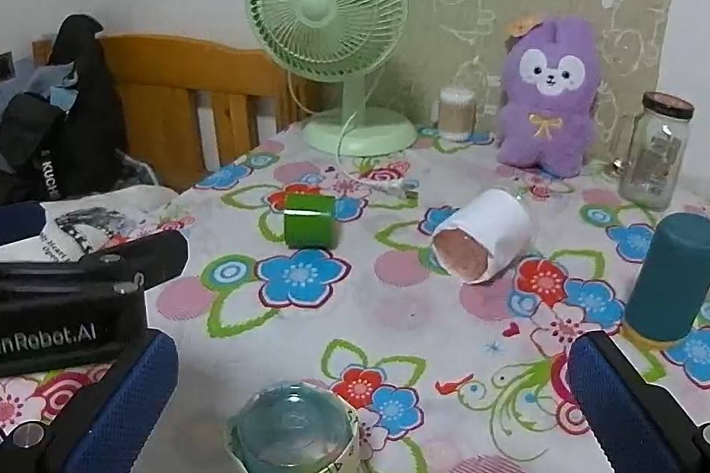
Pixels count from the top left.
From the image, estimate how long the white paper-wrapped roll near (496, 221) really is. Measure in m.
0.093m.

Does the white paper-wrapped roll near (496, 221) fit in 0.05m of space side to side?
No.

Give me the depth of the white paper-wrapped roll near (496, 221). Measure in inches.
15.8in.

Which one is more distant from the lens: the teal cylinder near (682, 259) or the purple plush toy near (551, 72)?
The purple plush toy.

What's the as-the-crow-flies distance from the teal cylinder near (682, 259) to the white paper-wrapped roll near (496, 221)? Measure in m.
0.165m.

